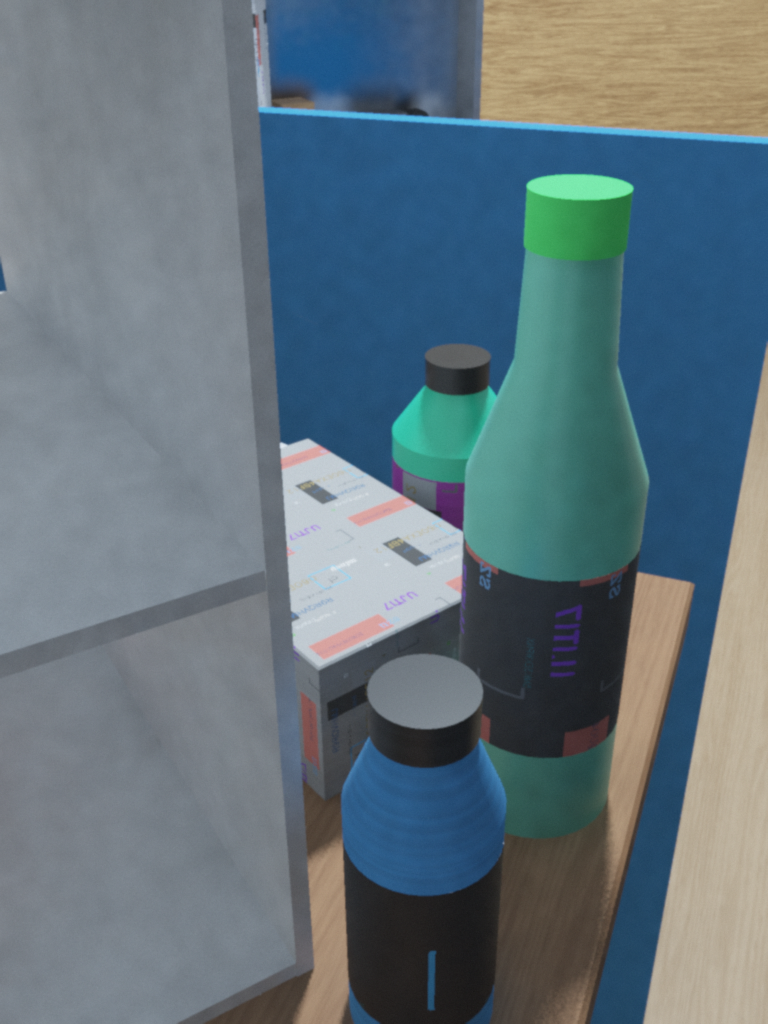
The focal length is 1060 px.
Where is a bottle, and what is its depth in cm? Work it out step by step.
Location: (423, 850)
Edges: (342, 839), (503, 839)
Size in the image = 503 − 342 = 161 px
Physical size ≈ 4.4 cm
Distance from the camera = focal length × physical size / size in the image = 1060 × 4.4 / 161 = 29.0 cm
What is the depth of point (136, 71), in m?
0.251
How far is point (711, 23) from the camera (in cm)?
357.9
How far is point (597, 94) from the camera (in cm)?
366.3
